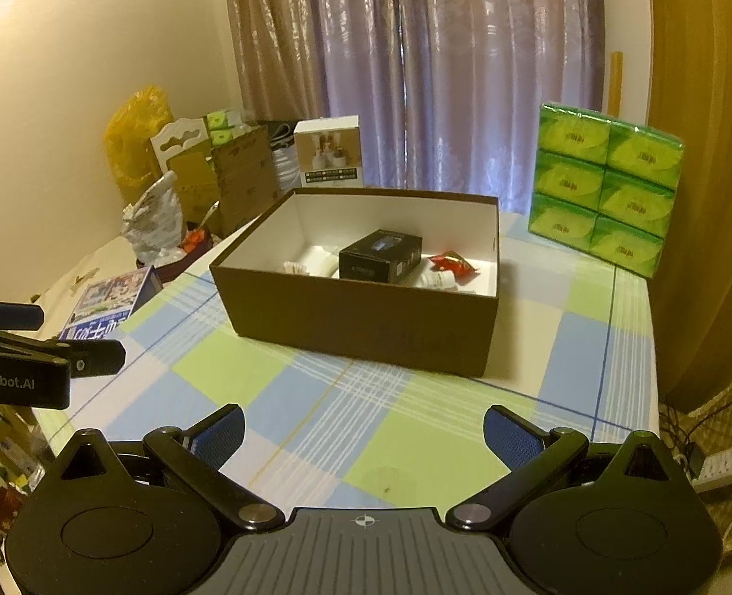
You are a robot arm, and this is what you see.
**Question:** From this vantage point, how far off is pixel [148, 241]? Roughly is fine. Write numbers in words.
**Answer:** One hundred eighteen centimetres.

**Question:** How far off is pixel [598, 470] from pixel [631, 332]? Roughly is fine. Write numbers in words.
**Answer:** Forty-seven centimetres.

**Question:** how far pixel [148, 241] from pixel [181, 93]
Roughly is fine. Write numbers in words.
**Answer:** One hundred two centimetres.

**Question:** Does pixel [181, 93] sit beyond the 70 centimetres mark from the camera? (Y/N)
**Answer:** Y.

